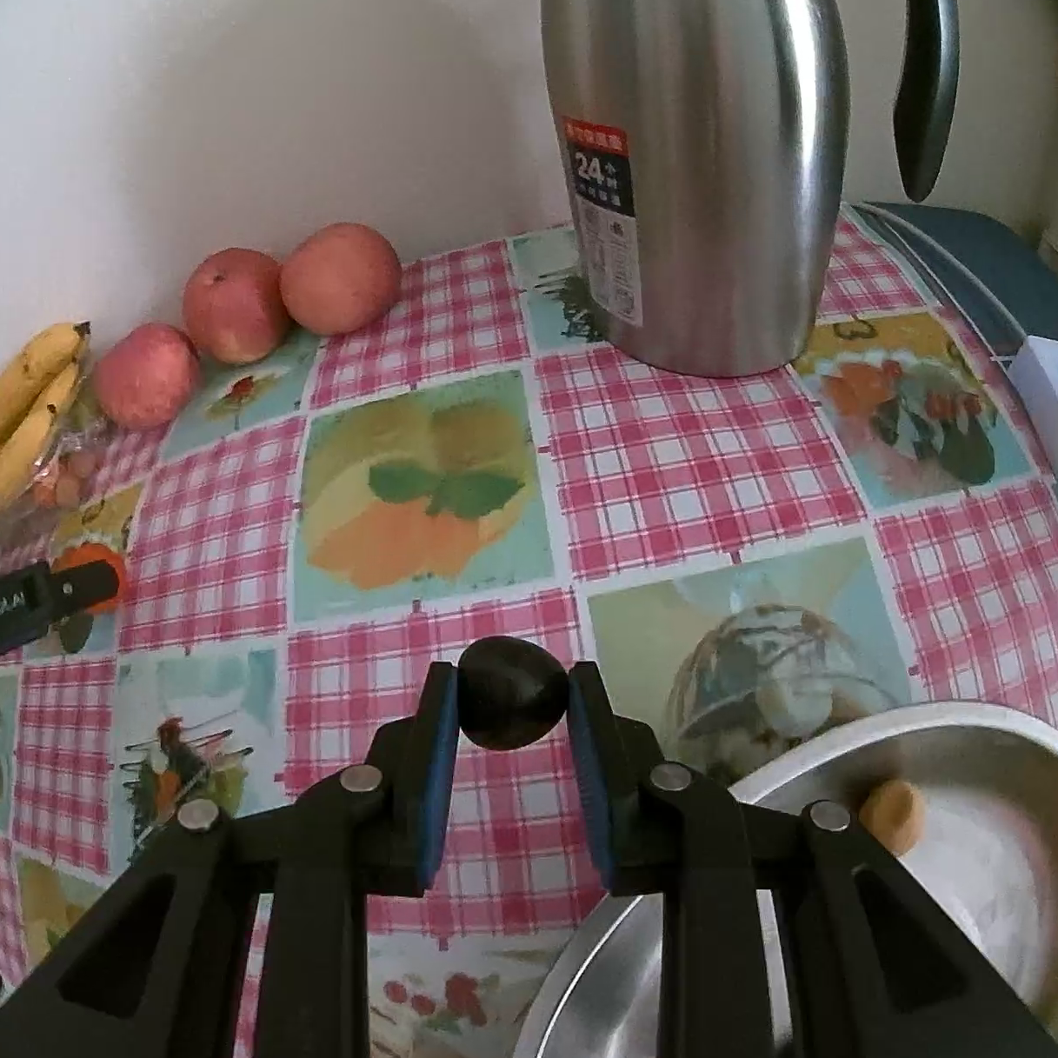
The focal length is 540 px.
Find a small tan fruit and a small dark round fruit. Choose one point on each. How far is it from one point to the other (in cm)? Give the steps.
Small tan fruit: at (893, 814), depth ~ 11.6 cm
Small dark round fruit: at (510, 714), depth ~ 11.3 cm
Difference in the image plane ~ 12.7 cm
Depth difference = 11.6 - 11.3 = 0.3 cm
Total distance = sqrt(difference in the image plane**2 + depth difference**2) = sqrt(12.7**2 + 0.3**2) = 12.7 cm
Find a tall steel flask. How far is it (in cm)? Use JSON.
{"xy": [693, 162], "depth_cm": 14.4}
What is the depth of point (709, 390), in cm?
22.6
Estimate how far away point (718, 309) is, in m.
0.197
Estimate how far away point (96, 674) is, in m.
0.230
